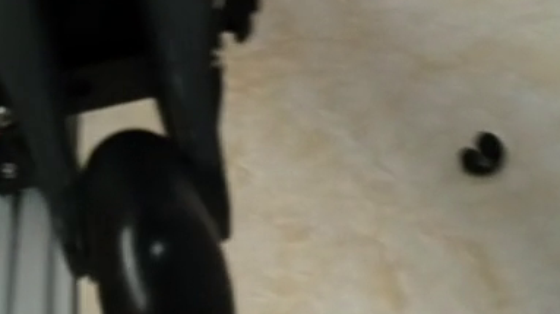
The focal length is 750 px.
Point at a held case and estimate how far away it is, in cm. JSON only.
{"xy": [160, 294], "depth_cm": 11.8}
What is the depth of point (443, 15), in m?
0.551
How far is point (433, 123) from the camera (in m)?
0.473
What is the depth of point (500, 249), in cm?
39.0
